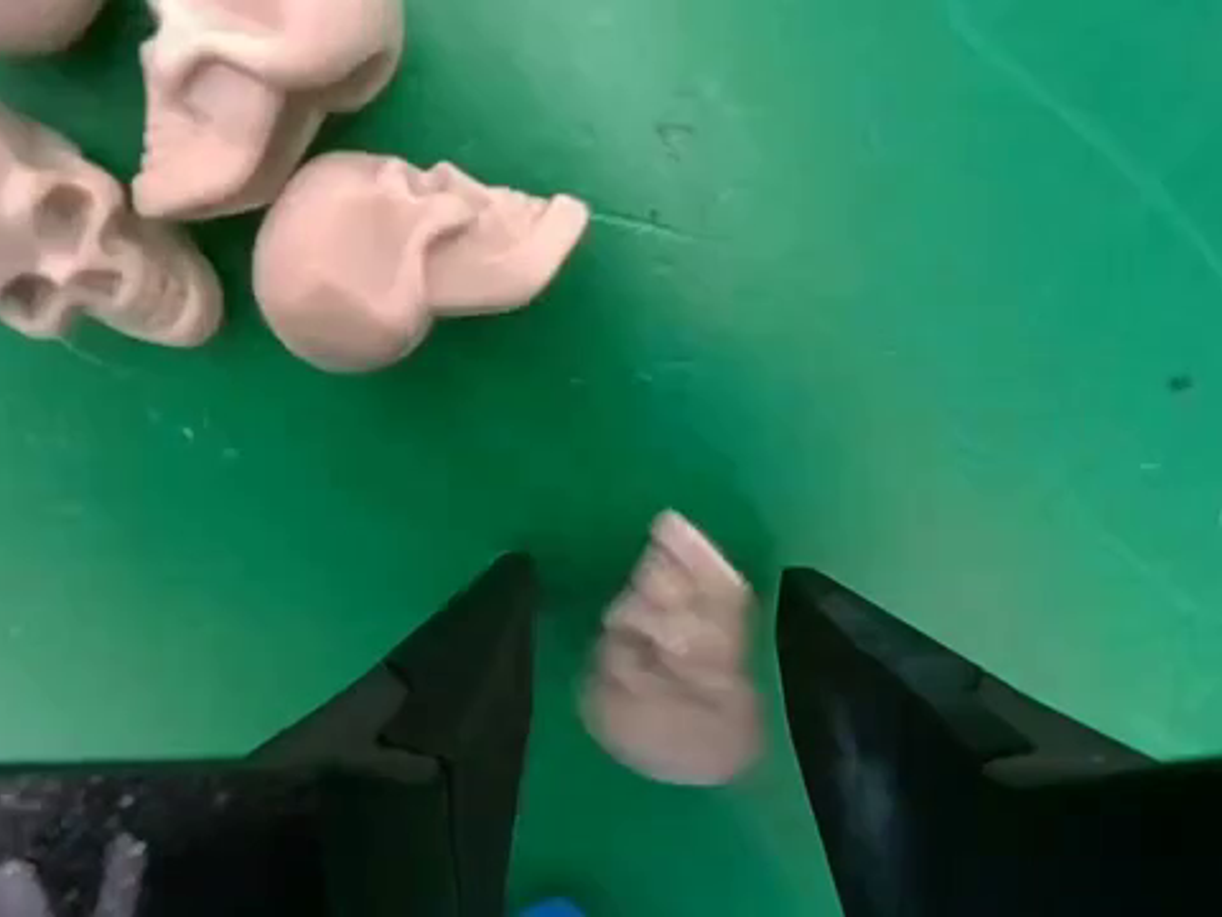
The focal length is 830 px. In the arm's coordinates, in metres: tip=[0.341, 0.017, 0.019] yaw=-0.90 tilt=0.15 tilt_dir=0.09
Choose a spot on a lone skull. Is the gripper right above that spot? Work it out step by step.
Lone skull: pixel (653, 592)
Going straight down, the gripper lands at: (658, 600)
Gap right in the image ~ -0.002 m
Gap up in the image ~ 0.003 m
Image right, in the arm's axes = (cos(yaw), sin(yaw)) = (cos(-0.90), sin(-0.90)) = (0.622, -0.783)
Image up, in the arm's axes = (-sin(yaw), cos(yaw)) = (0.783, 0.622)
Move = gap right * image right + gap up * image up = -0.002 * (0.622, -0.783) + 0.003 * (0.783, 0.622) = (0.001, 0.003) m
Target = tip + move = (0.341, 0.017) + (0.001, 0.003) = (0.342, 0.020) m
Distance to move = sqrt(0.001**2 + 0.003**2) = 0.003 m
Lined up (within 0.02 m)? 0.003 < 0.02, so yes
